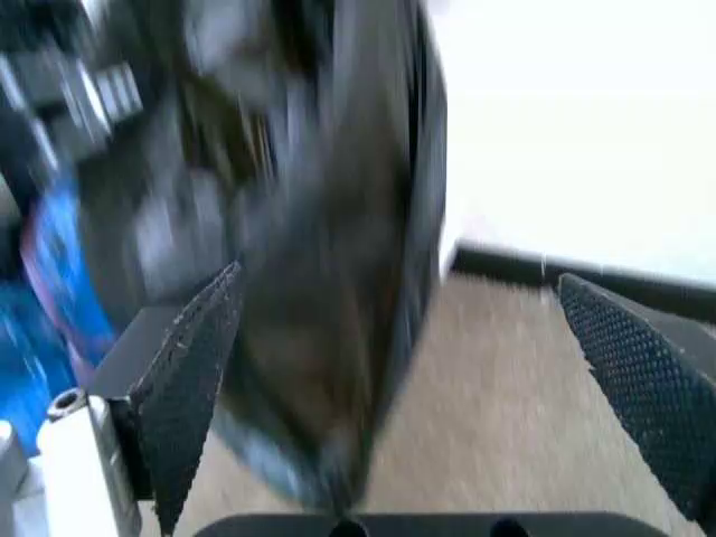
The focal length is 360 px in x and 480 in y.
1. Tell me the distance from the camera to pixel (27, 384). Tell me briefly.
56.3 cm from the camera.
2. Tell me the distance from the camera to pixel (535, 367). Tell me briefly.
It's roughly 53.4 cm from the lens.
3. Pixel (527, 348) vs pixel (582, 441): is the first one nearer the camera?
nope
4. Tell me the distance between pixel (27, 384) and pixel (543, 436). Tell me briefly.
It's about 77.1 cm.
